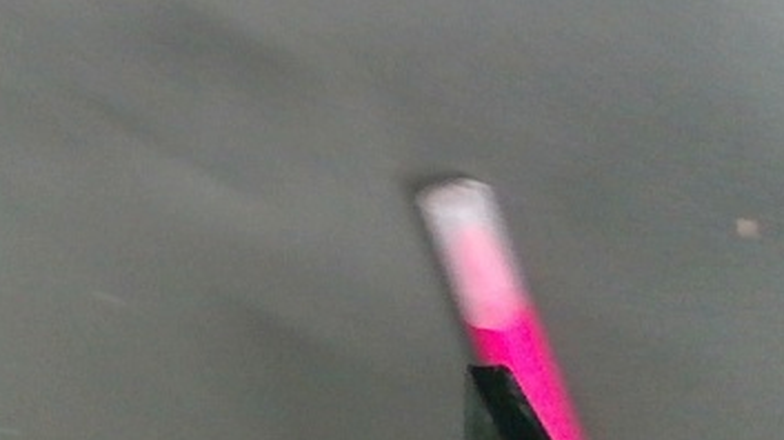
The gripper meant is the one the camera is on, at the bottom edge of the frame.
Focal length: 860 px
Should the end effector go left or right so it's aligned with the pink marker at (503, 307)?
Right
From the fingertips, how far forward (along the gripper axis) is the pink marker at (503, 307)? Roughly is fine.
6 cm
